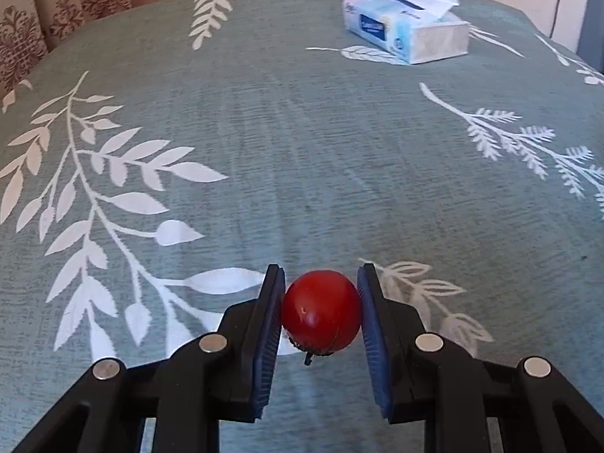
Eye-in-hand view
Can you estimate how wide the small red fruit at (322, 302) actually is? ~0.025 m
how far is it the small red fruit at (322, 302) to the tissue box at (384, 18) ~0.322 m
